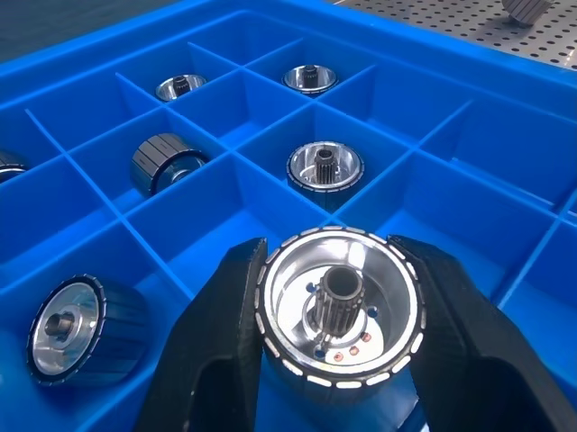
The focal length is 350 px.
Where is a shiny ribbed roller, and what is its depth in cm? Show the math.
Position in the image: (338, 310)
Edges: (340, 227), (340, 402)
Span in pixels = 402 - 227 = 175 px
Real span ≈ 4.1 cm
Depth = focal length · real span / span in pixels = 350 · 4.1 / 175 = 8.2 cm
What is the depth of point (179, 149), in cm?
16.4
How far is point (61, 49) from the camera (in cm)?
18.9
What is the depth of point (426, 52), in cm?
17.2
